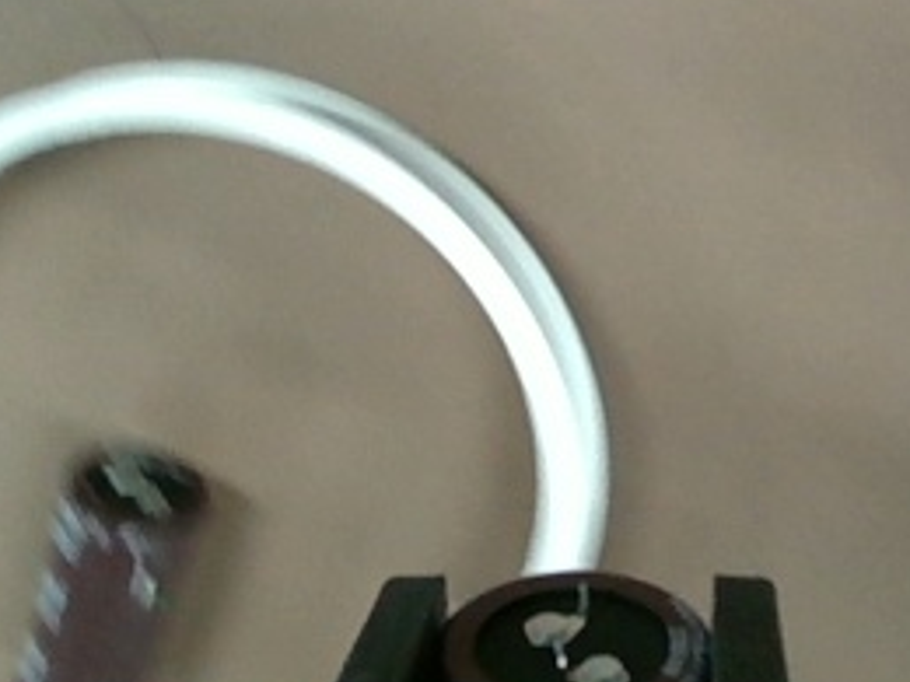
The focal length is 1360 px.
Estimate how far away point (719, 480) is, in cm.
28.8
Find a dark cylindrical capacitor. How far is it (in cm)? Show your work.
Location: (131, 508)
Edge pixels: (39, 582), (159, 621)
Size in the image = √((159 - 39)² + (621 - 582)²) = 126 px
True size ≈ 2.5 cm
Depth = focal length × true size / size in the image = 1360 × 2.5 / 126 = 27.0 cm
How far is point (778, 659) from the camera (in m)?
0.140
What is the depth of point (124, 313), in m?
0.289
